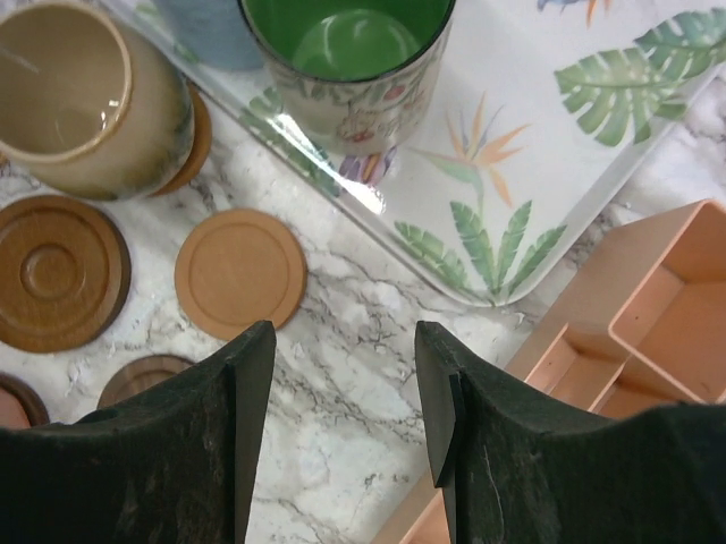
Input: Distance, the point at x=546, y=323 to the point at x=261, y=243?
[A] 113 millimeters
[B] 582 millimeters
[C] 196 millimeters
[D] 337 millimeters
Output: [C]
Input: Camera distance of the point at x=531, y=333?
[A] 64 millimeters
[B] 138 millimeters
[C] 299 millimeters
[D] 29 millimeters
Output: [C]
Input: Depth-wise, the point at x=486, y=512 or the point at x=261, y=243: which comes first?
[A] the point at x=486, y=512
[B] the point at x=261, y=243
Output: [A]
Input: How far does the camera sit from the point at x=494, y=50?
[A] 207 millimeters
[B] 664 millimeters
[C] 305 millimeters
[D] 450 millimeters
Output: [C]
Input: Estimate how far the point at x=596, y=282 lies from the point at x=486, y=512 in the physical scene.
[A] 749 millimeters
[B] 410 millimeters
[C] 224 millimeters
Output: [C]
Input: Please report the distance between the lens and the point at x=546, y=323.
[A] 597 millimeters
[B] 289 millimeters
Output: [B]
